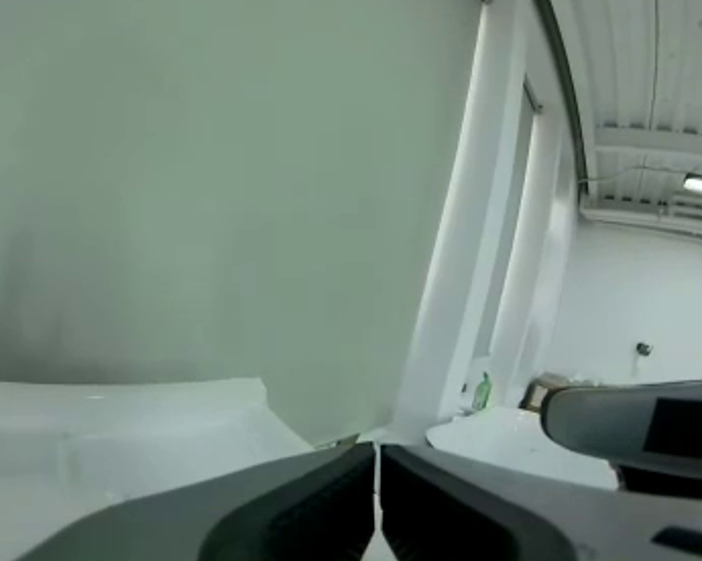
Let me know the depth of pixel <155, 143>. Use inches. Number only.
18.7

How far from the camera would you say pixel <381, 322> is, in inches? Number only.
40.9

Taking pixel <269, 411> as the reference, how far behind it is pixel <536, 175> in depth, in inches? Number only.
57.4

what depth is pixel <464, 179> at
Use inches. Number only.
46.0

